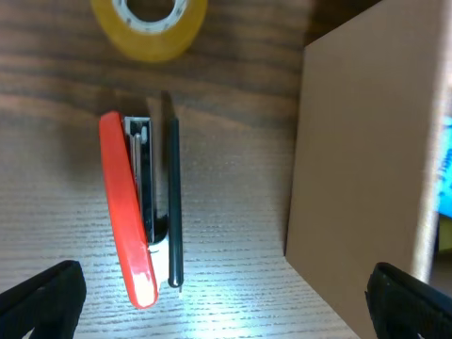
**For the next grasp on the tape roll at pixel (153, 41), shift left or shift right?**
Hmm, left.

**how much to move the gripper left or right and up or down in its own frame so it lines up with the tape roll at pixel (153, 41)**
It's 3.5 cm left and 6.2 cm up.

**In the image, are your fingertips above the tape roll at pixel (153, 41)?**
No.

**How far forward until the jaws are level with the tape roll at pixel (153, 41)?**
That'd be 9.8 cm.

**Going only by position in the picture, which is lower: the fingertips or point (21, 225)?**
The fingertips are lower in the picture.

